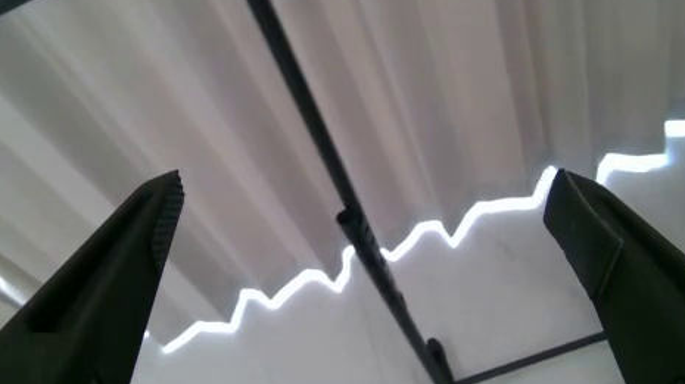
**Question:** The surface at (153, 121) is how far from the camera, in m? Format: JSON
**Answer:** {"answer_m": 1.040}

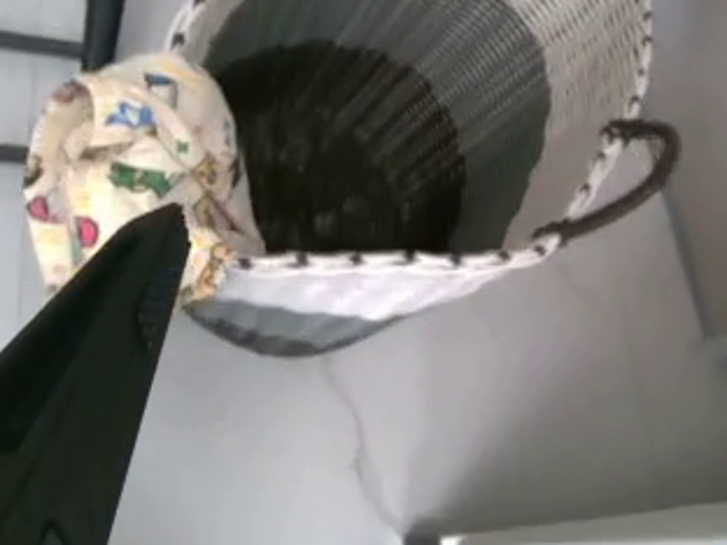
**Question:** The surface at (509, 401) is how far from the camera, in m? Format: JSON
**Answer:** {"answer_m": 0.985}

